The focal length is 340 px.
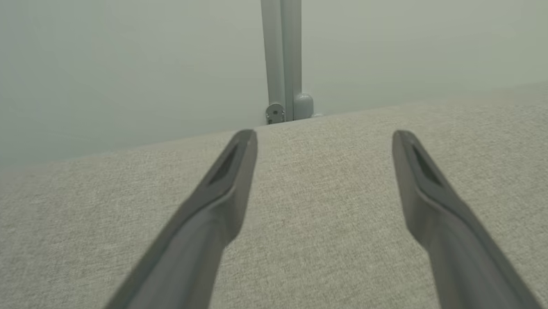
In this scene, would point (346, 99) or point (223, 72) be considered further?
point (346, 99)

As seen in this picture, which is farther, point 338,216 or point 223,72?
point 223,72

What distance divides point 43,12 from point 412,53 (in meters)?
0.631

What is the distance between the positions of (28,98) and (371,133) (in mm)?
530

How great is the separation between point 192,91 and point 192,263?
1.830 feet

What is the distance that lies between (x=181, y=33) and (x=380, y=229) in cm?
45.6

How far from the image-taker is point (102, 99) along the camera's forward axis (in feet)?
1.884

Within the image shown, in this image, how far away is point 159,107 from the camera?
23.73 inches

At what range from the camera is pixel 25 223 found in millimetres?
248

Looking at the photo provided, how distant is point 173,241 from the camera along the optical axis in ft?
0.233

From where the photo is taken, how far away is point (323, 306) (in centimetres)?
18.1

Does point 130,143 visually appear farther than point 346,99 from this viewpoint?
No

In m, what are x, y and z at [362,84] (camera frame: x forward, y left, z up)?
(0.674, -0.185, 0.145)

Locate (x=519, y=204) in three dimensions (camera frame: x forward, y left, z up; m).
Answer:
(0.221, -0.173, -0.036)

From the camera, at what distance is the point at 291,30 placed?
58.2 centimetres

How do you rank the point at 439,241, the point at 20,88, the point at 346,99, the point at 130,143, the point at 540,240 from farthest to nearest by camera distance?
the point at 346,99 > the point at 130,143 > the point at 20,88 > the point at 540,240 > the point at 439,241

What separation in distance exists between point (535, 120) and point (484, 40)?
0.456 meters

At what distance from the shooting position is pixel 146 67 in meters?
0.559

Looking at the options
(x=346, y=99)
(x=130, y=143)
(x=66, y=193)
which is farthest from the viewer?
(x=346, y=99)

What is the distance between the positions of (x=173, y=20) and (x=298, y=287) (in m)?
0.468

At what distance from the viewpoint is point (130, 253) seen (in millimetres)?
218

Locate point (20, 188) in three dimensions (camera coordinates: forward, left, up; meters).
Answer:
(0.284, 0.195, -0.026)

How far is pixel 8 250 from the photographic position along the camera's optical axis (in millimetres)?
229
